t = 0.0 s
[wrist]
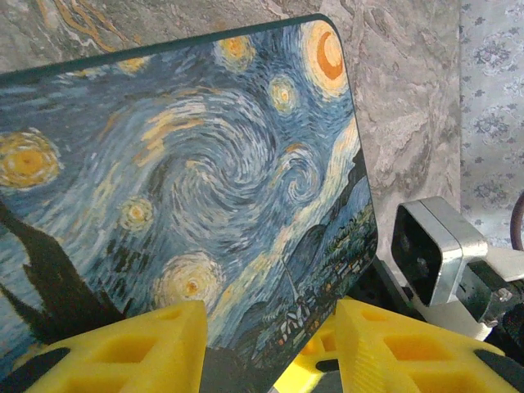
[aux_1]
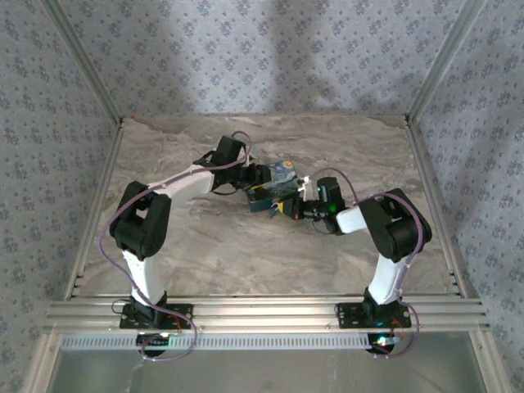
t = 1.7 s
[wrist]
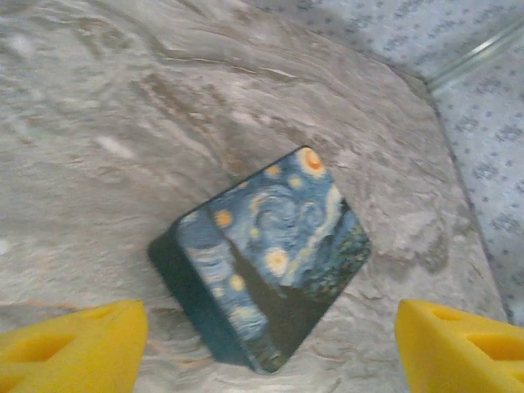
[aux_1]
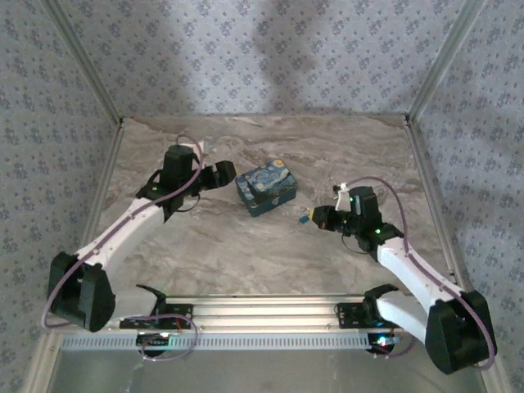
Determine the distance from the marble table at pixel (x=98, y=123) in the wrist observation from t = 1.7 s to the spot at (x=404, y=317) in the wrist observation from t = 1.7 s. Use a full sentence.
The real-world distance between the marble table at pixel (x=98, y=123) in the wrist observation from t = 1.7 s and the spot at (x=404, y=317) in the wrist observation from t = 1.7 s is approximately 11.3 inches.
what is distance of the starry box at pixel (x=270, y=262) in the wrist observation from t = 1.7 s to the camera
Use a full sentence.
In camera coordinates, the starry box at pixel (x=270, y=262) in the wrist observation from t = 1.7 s has a depth of 9.8 inches.
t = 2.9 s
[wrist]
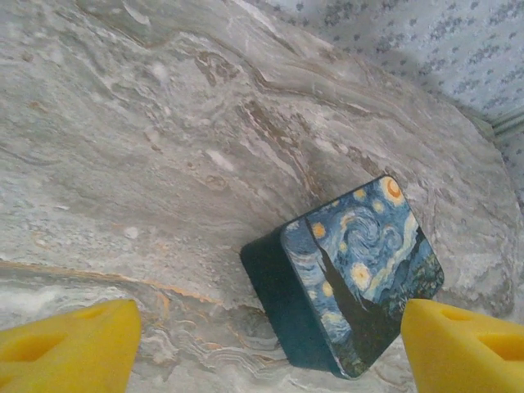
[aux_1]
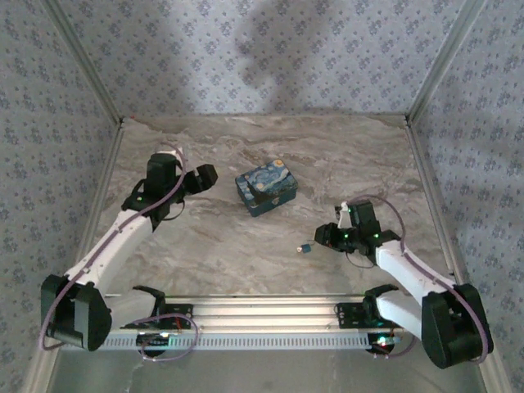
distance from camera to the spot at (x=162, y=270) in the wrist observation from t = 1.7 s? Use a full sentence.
The spot at (x=162, y=270) in the wrist observation from t = 1.7 s appears at a camera distance of 10.2 inches.
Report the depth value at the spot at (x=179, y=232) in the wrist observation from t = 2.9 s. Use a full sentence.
From where the picture was taken, the spot at (x=179, y=232) in the wrist observation from t = 2.9 s is about 11.2 inches away.
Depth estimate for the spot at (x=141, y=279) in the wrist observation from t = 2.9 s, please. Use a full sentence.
The spot at (x=141, y=279) in the wrist observation from t = 2.9 s lies at roughly 10.0 inches from the camera.
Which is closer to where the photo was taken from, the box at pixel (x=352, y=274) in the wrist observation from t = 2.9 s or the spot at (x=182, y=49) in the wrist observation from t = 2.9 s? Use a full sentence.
The box at pixel (x=352, y=274) in the wrist observation from t = 2.9 s and the spot at (x=182, y=49) in the wrist observation from t = 2.9 s differ in depth, and the closer of them is the box at pixel (x=352, y=274) in the wrist observation from t = 2.9 s.
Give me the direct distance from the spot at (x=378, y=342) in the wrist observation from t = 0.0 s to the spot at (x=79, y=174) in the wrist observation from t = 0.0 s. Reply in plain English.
Straight-line distance, the spot at (x=378, y=342) in the wrist observation from t = 0.0 s to the spot at (x=79, y=174) in the wrist observation from t = 0.0 s: 3.0 inches.
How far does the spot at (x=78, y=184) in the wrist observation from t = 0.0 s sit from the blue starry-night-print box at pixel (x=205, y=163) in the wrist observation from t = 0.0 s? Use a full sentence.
The direct distance between the blue starry-night-print box at pixel (x=205, y=163) in the wrist observation from t = 0.0 s and the spot at (x=78, y=184) in the wrist observation from t = 0.0 s works out to 1.4 inches.
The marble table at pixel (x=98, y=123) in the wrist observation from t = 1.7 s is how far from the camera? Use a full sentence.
The range from the camera to the marble table at pixel (x=98, y=123) in the wrist observation from t = 1.7 s is 11.2 inches.
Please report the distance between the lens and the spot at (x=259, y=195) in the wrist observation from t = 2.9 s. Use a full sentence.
The spot at (x=259, y=195) in the wrist observation from t = 2.9 s sits 13.4 inches from the camera.
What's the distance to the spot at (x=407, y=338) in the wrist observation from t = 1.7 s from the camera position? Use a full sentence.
Seen from the camera, the spot at (x=407, y=338) in the wrist observation from t = 1.7 s lies at a depth of 3.4 inches.
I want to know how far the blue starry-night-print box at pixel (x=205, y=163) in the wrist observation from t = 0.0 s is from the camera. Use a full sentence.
The estimated depth of the blue starry-night-print box at pixel (x=205, y=163) in the wrist observation from t = 0.0 s from the camera is 3.9 inches.
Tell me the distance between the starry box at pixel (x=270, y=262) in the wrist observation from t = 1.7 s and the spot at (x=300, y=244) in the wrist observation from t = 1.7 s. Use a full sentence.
The Euclidean distance from the starry box at pixel (x=270, y=262) in the wrist observation from t = 1.7 s to the spot at (x=300, y=244) in the wrist observation from t = 1.7 s measures 1.4 inches.
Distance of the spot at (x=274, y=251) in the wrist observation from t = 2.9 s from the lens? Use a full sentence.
By my estimate, the spot at (x=274, y=251) in the wrist observation from t = 2.9 s is 10.0 inches from the camera.
